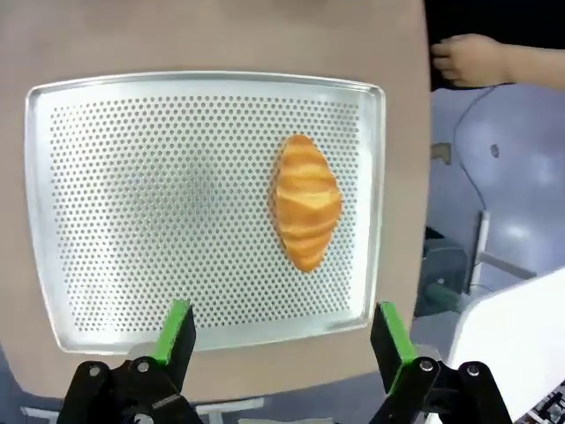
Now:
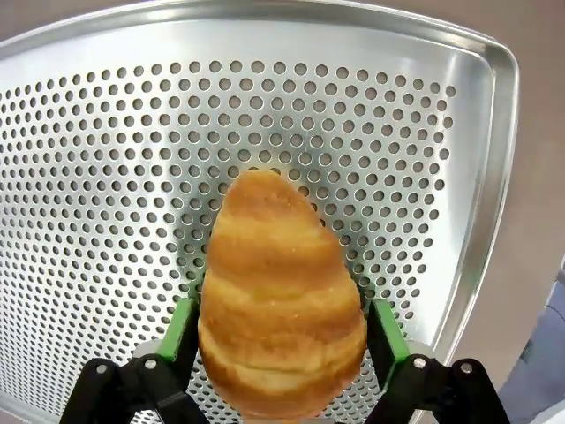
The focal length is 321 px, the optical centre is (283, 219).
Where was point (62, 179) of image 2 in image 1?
[202, 143]
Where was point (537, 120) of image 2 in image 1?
[396, 113]
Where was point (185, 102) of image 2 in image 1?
[264, 112]
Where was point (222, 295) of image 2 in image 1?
[292, 173]
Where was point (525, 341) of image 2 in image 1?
[422, 224]
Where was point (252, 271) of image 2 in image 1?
[302, 163]
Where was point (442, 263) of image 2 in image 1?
[364, 175]
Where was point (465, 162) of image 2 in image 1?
[366, 133]
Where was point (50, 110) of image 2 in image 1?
[197, 111]
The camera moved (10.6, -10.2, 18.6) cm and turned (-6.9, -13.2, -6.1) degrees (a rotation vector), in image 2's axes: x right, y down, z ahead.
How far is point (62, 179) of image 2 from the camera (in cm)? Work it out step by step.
Same point in image 1: (202, 143)
Lens distortion: too large to triangulate
Depth ≈ 12.6 cm
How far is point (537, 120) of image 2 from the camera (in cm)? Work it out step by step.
Same point in image 1: (396, 113)
Lens distortion: too large to triangulate
Depth ≈ 12.0 cm
